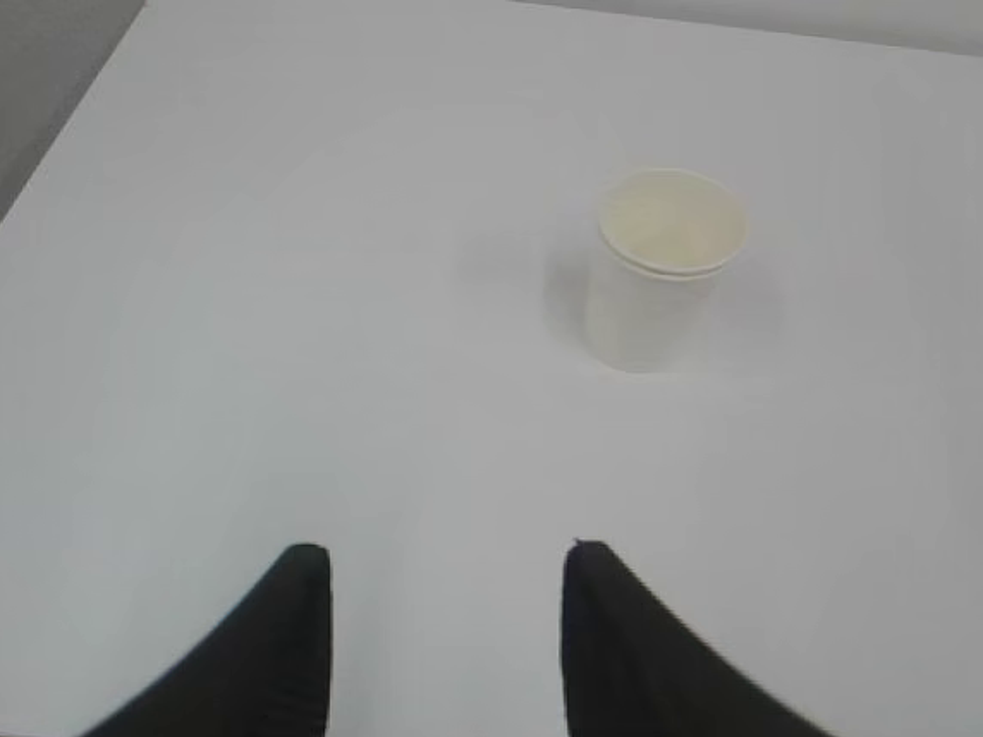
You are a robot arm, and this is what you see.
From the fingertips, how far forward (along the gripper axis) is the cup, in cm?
The cup is 34.9cm ahead.
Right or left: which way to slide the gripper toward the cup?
Right, judging by the image.
